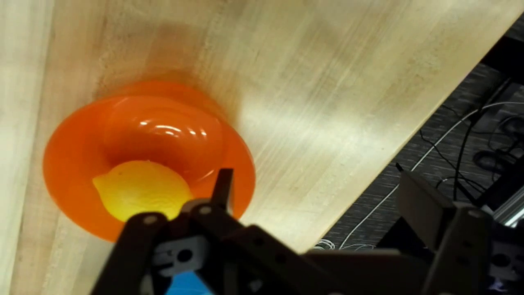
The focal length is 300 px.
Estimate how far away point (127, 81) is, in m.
0.196
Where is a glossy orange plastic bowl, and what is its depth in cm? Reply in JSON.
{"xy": [159, 123], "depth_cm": 20.7}
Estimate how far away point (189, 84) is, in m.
0.201
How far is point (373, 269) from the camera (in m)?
0.087
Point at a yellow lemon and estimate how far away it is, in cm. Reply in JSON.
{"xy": [141, 187], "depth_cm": 18.9}
